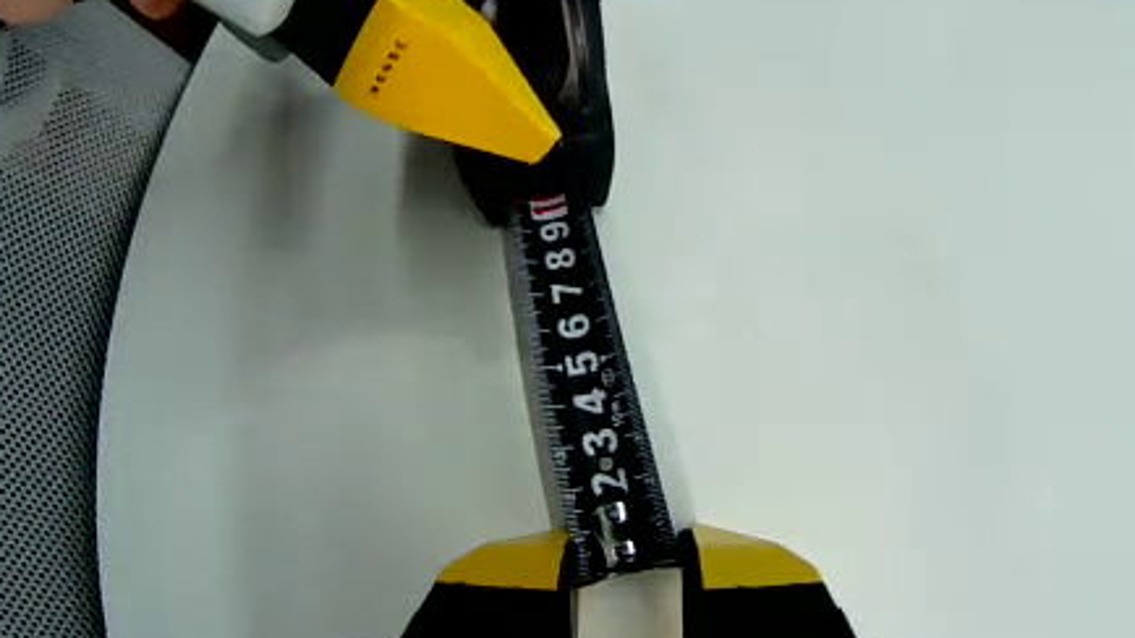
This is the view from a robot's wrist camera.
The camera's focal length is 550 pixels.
How wide does the hand have to open to take the black tape measure at pixel x=600, y=458?
=> 23 mm
Say the depth of the black tape measure at pixel x=600, y=458.
=> 120 mm
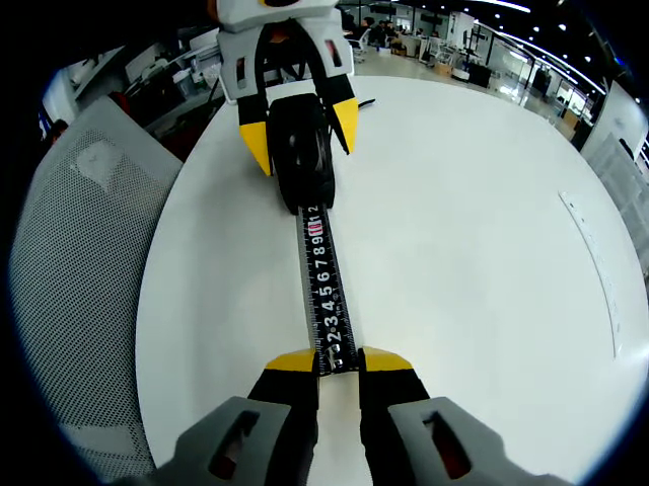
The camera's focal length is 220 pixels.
Say the depth of the black tape measure at pixel x=332, y=334.
=> 116 mm
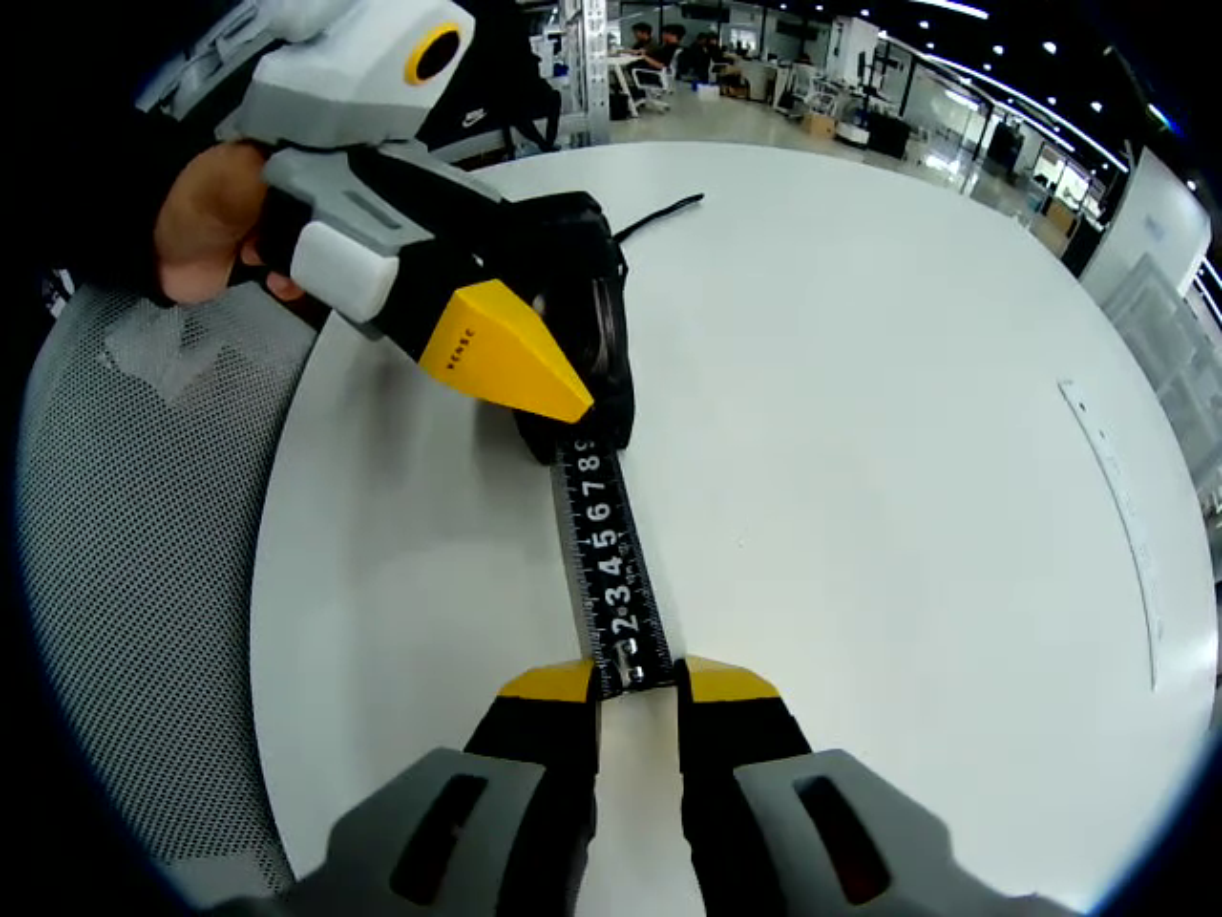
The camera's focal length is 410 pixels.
Say the depth of the tape measure at pixel x=621, y=631.
=> 116 mm
